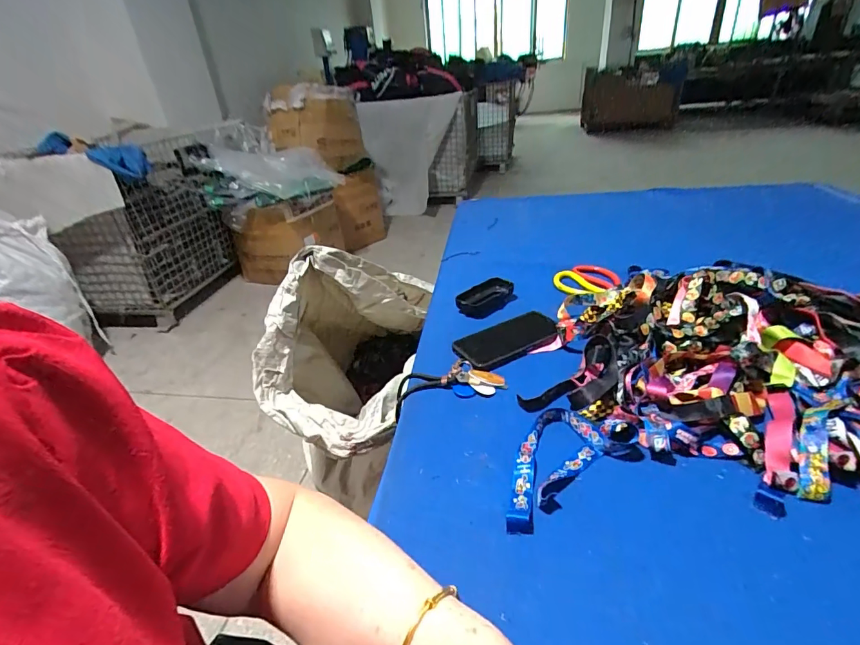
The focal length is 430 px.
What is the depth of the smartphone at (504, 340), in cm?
63.3
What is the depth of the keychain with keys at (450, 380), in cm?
56.5
